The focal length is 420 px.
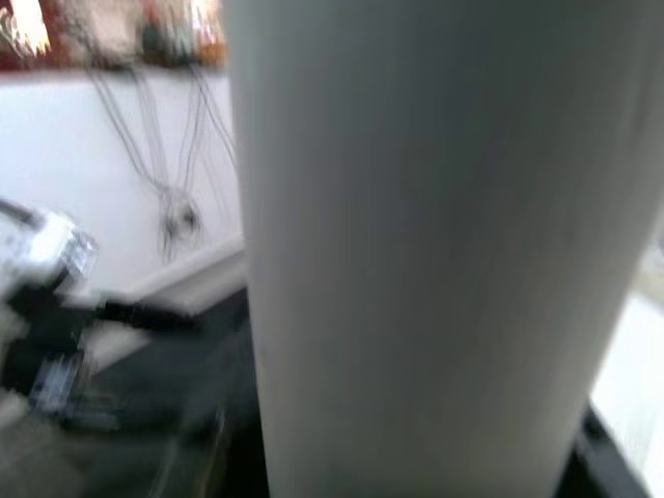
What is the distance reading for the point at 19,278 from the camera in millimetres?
236

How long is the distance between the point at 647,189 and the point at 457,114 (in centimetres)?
2.5

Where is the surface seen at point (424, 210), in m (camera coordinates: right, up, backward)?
(0.009, 0.004, -0.043)

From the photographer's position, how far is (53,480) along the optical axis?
25.9 cm

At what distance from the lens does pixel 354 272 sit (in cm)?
4.8

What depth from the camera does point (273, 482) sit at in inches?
2.66

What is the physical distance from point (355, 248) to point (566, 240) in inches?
0.90

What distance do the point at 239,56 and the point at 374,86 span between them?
1.7 centimetres

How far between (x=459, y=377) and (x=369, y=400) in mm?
12

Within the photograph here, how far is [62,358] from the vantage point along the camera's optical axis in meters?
0.236

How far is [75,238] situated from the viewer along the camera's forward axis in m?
0.266

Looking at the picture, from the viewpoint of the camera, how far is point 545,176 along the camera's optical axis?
0.042 meters

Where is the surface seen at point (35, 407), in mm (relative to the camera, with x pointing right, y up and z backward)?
(-157, -85, -220)

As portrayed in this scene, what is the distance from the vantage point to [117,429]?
0.243 m

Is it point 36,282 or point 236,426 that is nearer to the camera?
point 236,426

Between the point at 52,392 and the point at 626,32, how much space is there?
0.277 m

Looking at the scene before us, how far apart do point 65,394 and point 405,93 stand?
262mm

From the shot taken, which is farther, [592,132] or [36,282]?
[36,282]

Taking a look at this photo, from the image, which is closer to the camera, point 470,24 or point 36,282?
point 470,24

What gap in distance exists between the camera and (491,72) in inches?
1.49

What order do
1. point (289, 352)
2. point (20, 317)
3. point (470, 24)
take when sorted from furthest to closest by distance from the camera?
point (20, 317) → point (289, 352) → point (470, 24)

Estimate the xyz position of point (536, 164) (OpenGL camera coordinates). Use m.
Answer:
(0.020, 0.008, -0.041)

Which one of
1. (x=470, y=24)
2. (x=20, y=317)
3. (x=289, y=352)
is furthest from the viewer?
(x=20, y=317)
